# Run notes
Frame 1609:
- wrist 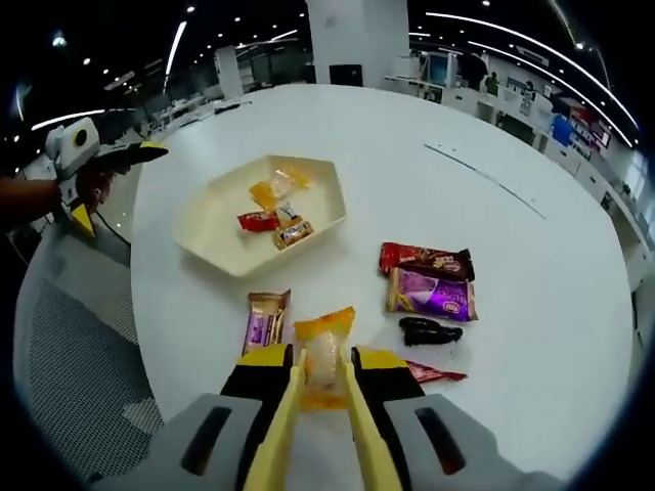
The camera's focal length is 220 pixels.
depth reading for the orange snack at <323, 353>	11.9 centimetres.
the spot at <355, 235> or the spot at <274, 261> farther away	The spot at <355, 235>.
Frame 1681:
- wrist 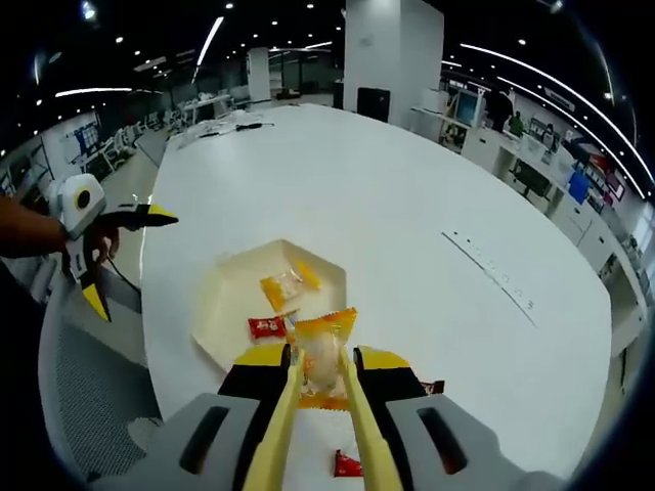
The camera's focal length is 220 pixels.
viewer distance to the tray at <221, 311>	27.5 centimetres.
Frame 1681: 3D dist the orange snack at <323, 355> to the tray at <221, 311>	21.5 centimetres.
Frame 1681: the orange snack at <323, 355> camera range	11.8 centimetres.
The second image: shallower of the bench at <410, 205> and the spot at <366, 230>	The spot at <366, 230>.
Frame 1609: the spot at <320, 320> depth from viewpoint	14.0 centimetres.
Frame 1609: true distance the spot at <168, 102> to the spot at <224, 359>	623.4 centimetres.
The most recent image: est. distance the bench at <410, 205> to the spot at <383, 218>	9.8 centimetres.
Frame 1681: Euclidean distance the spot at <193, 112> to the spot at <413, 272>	557.4 centimetres.
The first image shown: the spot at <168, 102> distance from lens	334.4 centimetres.
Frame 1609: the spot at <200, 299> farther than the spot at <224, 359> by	4.0 centimetres.
